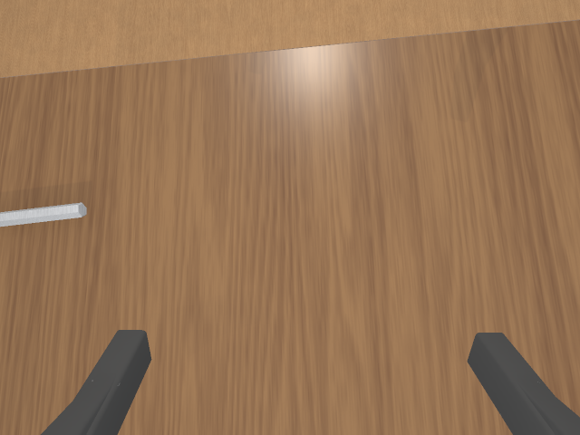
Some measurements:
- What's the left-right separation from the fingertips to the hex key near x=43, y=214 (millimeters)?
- I need to move sideways to line up with the hex key near x=43, y=214, and the move is 139 millimetres left.
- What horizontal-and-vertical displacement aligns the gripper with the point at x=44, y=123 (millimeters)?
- Lining up the fingers on the point at x=44, y=123 means moving them 152 millimetres left and 49 millimetres up.
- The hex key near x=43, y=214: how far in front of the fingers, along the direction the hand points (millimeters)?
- Measured along the approach axis, the fingertips are short of the hex key near x=43, y=214 by 90 millimetres.
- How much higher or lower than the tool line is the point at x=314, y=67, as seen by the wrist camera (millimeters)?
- In the tool frame, the up-or-down offset from the tool line to the point at x=314, y=67 is 80 millimetres up.
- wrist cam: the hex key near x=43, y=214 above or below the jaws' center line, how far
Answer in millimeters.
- In end-effector coordinates, the vertical delta from the gripper's pointing axis to the hex key near x=43, y=214 is 7 millimetres up.
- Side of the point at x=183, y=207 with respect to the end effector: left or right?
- Measured against the claw, the point at x=183, y=207 lies left.
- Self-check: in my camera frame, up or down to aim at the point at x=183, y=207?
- In the gripper's camera frame, the direction toward the point at x=183, y=207 is up.
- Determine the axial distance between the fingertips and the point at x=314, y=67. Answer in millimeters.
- The forward offset of the point at x=314, y=67 from the gripper's fingertips along the gripper's pointing direction is 127 millimetres.
